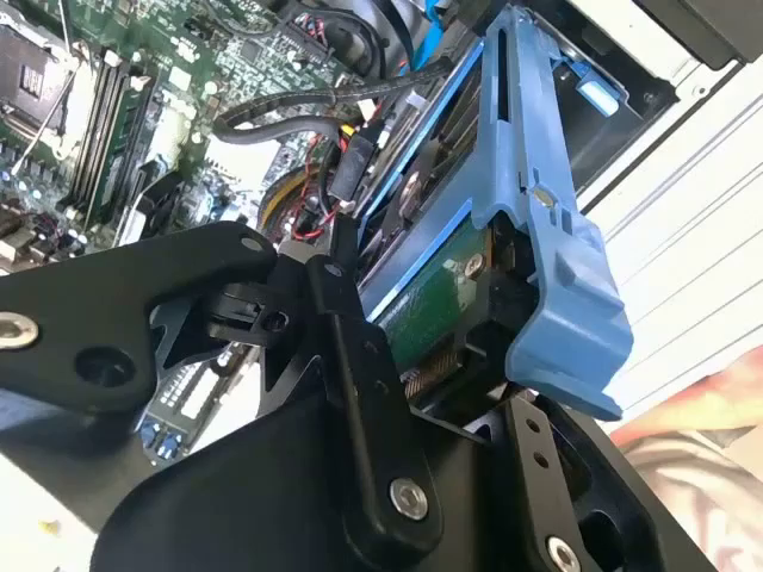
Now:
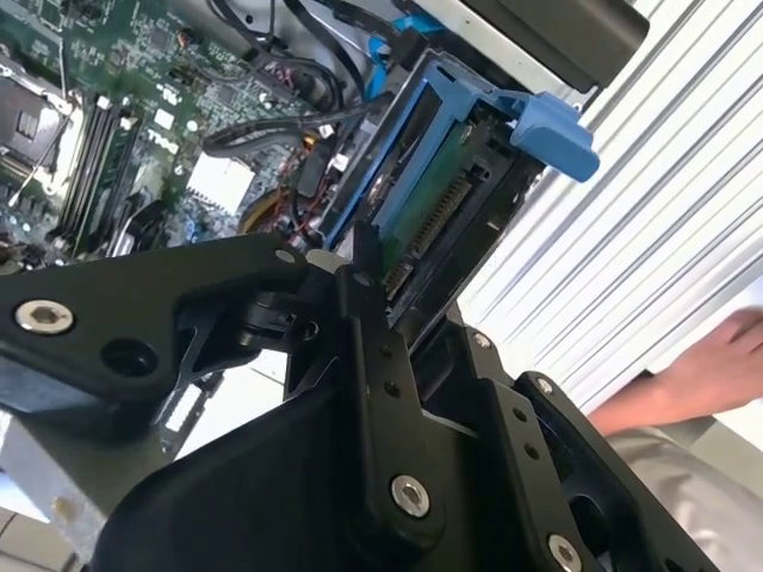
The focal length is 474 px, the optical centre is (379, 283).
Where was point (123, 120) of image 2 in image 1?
[134, 80]
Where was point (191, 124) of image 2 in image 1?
[210, 85]
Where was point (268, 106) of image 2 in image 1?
[298, 67]
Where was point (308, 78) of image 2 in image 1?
[344, 33]
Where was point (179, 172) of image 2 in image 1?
[197, 139]
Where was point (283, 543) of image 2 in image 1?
on the gripper
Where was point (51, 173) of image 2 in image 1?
[60, 136]
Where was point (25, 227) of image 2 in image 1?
[36, 193]
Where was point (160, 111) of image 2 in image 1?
[175, 69]
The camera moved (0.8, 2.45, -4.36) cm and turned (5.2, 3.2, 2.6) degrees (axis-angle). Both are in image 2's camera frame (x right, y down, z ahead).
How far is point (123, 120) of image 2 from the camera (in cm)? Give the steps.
Same point in image 1: (134, 80)
Lens distortion: small
Without the rotation = (134, 80) rotated by (-5.2, -3.2, -2.6) degrees = (100, 135)
Disparity in x = 100 - 123 = -23 px
Pixels from centre = 100 - 379 = -279 px
Depth = (focal length * move right - pixels from centre * move ahead) / disparity = (474 * 0.8 - (-279) * (-4.36)) / (-23) = (379.2 - 1216.44) / (-23) = -837.24 / (-23) = 36.4 cm
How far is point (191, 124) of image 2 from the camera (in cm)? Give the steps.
Same point in image 1: (210, 85)
Lens distortion: small
Without the rotation = (210, 85) rotated by (-5.2, -3.2, -2.6) degrees = (178, 138)
Disparity in y = 138 - 124 = 14 px
Pixels from centre = 138 - 283 = -145 px
Depth = (focal length * move down - pixels from centre * move ahead) / disparity = (474 * 2.45 - (-145) * (-4.36)) / 14 = (1161.3 - 632.2) / 14 = 529.1 / 14 = 37.8 cm
